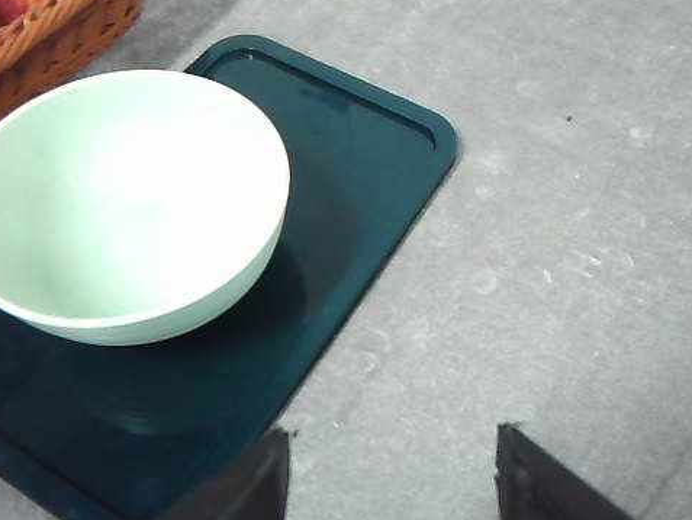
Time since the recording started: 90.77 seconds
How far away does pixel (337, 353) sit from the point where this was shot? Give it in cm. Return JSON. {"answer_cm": 30.2}
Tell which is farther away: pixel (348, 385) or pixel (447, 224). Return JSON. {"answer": "pixel (447, 224)"}
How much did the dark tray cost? I can't tell what the tray cost from a photo.
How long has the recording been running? The recording has been running for 90.77 seconds.
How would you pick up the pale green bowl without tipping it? Grip its rim gently but firmly and lift it straight up, keeping it level.
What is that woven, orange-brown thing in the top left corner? It looks like a woven basket, only partly in view.
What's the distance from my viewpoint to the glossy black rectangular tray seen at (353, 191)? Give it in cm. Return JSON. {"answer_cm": 35.0}
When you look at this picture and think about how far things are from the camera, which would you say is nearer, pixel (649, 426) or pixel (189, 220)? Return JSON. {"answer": "pixel (649, 426)"}
